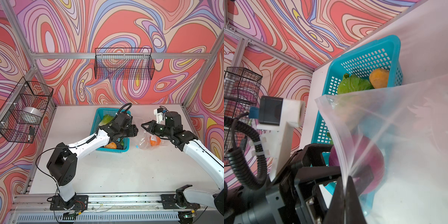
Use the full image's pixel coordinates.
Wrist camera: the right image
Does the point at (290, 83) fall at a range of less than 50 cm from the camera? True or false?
false
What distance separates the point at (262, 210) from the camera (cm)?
About 14 cm from the camera.
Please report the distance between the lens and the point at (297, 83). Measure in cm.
About 83 cm from the camera.
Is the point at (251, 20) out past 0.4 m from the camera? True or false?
true
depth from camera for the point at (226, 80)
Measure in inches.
About 24 in.
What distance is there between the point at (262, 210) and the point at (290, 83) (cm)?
I'd say 74 cm.
